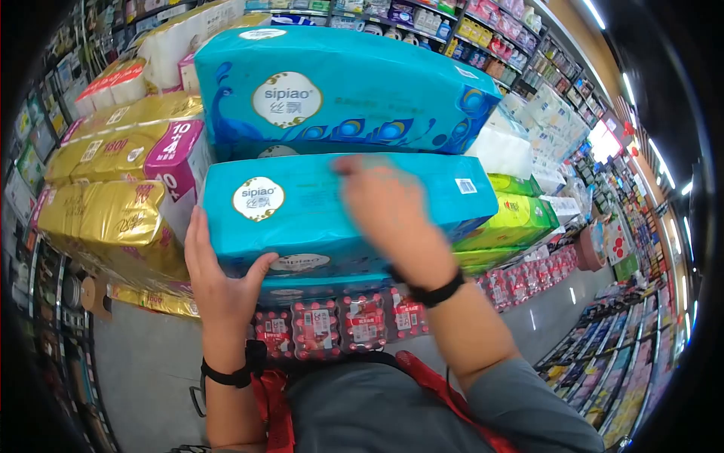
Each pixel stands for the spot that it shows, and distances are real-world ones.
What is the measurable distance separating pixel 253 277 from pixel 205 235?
0.084 metres

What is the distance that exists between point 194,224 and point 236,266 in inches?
3.50

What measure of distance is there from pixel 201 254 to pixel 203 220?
1.73 inches

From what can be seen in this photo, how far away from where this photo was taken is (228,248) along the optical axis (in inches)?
10.09

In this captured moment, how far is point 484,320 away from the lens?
23.7cm

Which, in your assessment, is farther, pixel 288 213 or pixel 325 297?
pixel 325 297

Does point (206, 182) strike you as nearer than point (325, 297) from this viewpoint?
Yes

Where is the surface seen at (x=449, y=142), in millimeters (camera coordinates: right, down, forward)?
(189, -150, 425)

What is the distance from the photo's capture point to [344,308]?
873 millimetres

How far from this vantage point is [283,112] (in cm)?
30.6

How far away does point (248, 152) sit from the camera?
40.7 centimetres

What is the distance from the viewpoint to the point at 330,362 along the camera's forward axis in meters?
0.739

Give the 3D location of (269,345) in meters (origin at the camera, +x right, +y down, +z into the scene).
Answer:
(-0.386, 0.577, 0.875)

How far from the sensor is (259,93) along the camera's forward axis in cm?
26.9

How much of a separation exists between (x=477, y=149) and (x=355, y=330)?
0.742 metres

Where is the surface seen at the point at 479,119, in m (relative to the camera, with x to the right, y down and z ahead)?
(0.236, -0.188, 0.370)

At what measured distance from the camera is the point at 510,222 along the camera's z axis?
1.932 feet

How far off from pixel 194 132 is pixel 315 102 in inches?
7.75

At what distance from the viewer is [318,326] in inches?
30.60

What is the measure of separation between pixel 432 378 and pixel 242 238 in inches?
17.82
